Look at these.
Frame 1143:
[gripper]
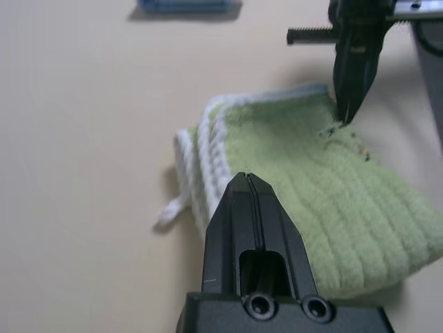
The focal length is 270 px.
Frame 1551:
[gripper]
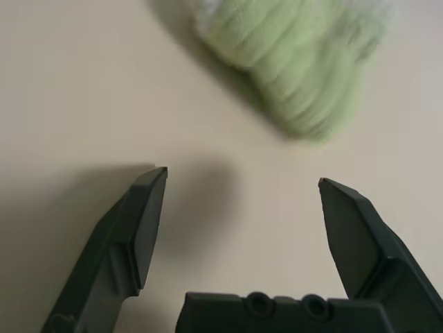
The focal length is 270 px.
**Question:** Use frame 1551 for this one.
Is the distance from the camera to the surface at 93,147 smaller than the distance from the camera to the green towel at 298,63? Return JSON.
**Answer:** {"value": true}

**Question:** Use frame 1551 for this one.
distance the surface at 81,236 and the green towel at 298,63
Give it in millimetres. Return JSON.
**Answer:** {"value_mm": 167}

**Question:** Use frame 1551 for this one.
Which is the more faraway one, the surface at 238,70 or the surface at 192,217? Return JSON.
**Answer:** {"value": "surface at 238,70"}

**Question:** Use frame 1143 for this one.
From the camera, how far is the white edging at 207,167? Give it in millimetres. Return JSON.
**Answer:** {"value_mm": 192}

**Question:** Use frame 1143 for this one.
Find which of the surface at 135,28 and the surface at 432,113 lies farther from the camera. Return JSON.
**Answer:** {"value": "surface at 135,28"}

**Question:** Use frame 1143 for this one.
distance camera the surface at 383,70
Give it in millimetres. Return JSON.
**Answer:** {"value_mm": 287}

